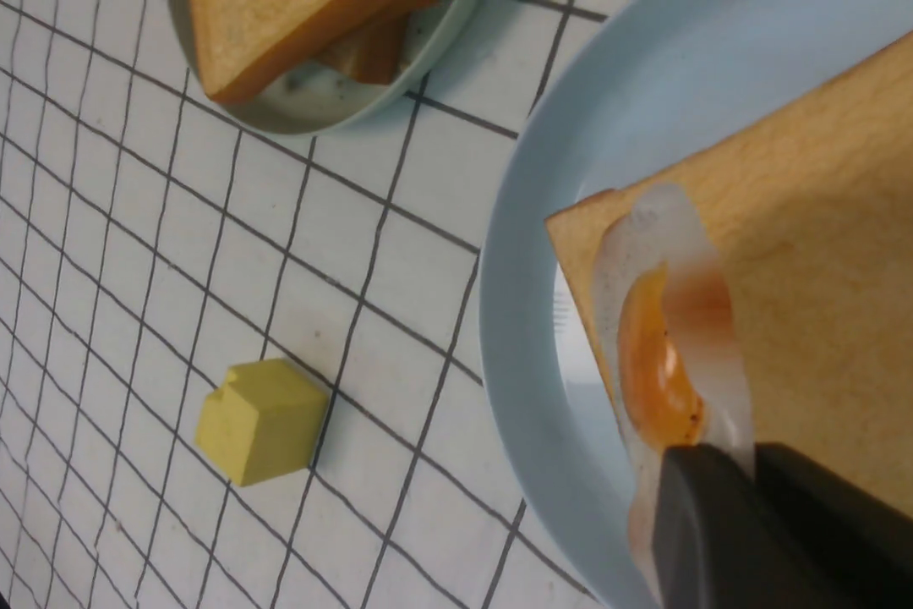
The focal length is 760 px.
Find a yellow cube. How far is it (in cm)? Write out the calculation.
Pixel: (264, 411)
Edge pixels: (225, 472), (302, 374)
Apparent size = √((302 − 225)² + (472 − 374)²) = 125 px
Physical size ≈ 5.0 cm
Depth = focal length × physical size / apparent size = 760 × 5.0 / 125 = 30.4 cm
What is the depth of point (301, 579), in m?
0.340
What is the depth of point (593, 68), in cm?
21.6
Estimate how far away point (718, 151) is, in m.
0.165
